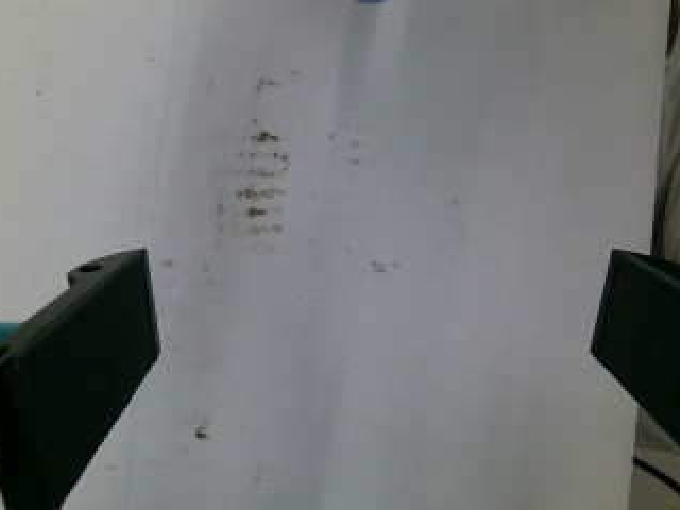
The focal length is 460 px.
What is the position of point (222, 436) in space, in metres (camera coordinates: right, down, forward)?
(-0.070, 0.108, 0.272)

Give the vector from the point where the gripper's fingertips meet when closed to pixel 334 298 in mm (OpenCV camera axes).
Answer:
(-11, 19, 163)

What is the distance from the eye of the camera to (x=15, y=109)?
0.907ft

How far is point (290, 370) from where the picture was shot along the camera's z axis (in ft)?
0.90

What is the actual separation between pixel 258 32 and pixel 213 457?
10.15 inches

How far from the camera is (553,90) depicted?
28.3cm

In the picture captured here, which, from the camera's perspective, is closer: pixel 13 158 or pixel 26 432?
pixel 26 432

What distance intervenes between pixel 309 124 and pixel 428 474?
0.22m

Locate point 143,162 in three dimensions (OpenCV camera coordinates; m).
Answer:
(-0.119, -0.056, 0.277)

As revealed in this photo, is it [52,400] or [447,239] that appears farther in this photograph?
[447,239]

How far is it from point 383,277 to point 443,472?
0.12m

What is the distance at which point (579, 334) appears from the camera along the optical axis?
0.28m

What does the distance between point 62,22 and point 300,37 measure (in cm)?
14.7

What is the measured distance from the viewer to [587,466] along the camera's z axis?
0.28 m

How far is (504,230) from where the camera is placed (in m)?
0.28

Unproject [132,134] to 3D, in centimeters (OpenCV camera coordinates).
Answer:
(-12.6, -7.3, 27.7)

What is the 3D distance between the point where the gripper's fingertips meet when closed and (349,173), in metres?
0.17

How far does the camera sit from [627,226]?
0.28m

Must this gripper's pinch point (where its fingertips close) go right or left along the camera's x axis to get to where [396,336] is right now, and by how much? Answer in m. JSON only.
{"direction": "right", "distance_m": 0.025}

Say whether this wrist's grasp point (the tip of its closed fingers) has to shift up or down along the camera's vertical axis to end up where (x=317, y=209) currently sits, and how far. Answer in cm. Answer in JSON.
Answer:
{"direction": "up", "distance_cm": 3.5}

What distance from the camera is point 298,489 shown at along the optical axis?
0.27m

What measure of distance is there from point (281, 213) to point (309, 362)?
90mm

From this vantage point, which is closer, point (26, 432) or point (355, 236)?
point (26, 432)

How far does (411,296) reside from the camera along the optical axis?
0.910 ft

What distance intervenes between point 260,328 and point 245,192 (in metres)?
0.08
